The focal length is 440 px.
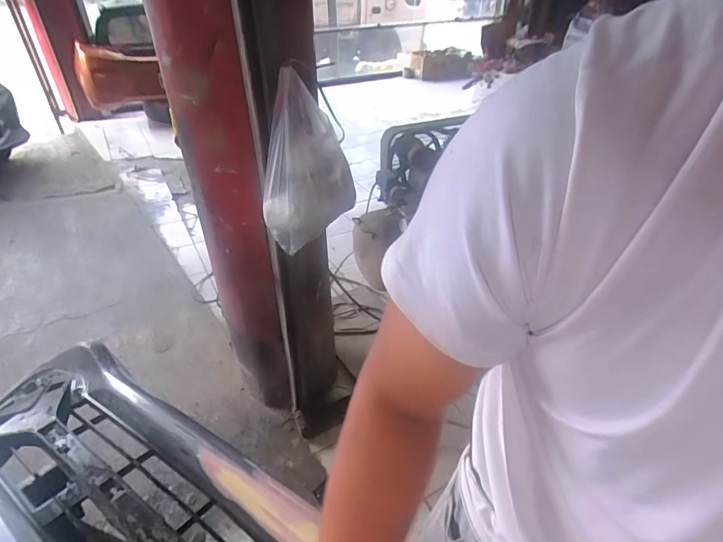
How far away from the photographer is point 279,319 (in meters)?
1.474

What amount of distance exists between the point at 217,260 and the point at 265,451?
0.724 metres

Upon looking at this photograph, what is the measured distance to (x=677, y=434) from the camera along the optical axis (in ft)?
0.669

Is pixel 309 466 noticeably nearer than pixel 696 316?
No

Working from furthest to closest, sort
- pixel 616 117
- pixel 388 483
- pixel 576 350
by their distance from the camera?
pixel 388 483
pixel 576 350
pixel 616 117

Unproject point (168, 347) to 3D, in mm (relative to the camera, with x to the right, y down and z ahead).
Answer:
(-888, 352, 2013)

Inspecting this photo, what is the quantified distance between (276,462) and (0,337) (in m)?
1.636

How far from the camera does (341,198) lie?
1108 mm

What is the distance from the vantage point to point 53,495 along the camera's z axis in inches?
21.82

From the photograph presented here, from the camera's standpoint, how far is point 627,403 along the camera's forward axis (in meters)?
0.205

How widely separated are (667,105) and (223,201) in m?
1.141

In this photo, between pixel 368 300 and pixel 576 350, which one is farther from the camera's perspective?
pixel 368 300

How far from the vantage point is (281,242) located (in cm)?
106.6

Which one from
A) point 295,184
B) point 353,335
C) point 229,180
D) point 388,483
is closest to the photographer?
point 388,483

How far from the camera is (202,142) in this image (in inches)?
42.20

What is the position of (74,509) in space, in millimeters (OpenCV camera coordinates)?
(-355, 295, 540)

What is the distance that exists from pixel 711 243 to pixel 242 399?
1788 millimetres

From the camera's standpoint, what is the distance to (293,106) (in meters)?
1.003

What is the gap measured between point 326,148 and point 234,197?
0.317 m

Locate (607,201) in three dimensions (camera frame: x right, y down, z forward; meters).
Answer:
(0.097, -0.028, 0.173)

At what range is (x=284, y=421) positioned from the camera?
1.677 meters

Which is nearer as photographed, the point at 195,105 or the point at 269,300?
the point at 195,105

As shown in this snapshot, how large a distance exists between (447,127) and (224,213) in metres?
1.318
